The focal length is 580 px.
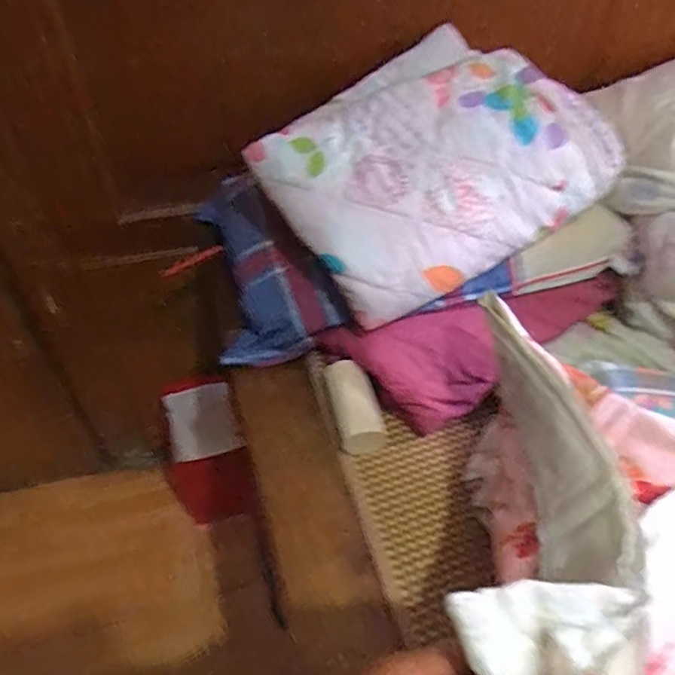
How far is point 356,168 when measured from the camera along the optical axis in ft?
2.560

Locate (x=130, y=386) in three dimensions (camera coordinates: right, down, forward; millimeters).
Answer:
(-455, 109, 1286)

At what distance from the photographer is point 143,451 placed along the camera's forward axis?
1.405 meters

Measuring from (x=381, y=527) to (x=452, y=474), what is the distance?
125mm

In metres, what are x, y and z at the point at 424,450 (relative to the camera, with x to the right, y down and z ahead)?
(0.119, 0.155, 0.797)

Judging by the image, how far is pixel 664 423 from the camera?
68.1 cm

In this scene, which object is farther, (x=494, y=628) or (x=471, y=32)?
(x=471, y=32)

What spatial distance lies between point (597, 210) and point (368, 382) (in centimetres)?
42.0

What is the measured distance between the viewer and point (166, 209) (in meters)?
1.030

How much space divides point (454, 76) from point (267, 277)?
15.36 inches

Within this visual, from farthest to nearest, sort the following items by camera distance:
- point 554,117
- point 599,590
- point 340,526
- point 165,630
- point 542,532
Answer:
1. point 165,630
2. point 554,117
3. point 340,526
4. point 542,532
5. point 599,590

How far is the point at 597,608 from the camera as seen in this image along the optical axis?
342mm

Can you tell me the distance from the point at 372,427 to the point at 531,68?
555 millimetres

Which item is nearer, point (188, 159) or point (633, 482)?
point (633, 482)

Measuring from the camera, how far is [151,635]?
127.2cm

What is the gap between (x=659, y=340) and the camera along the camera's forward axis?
36.41 inches

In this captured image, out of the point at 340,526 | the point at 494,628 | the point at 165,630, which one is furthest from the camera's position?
the point at 165,630

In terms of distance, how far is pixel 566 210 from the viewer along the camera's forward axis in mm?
817

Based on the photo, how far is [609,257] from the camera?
0.895 metres

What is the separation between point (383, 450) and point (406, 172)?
1.227 feet

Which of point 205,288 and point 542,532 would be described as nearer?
point 542,532

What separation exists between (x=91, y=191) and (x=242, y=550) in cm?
81.4

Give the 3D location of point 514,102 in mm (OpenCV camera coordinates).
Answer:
(248, -329, 818)
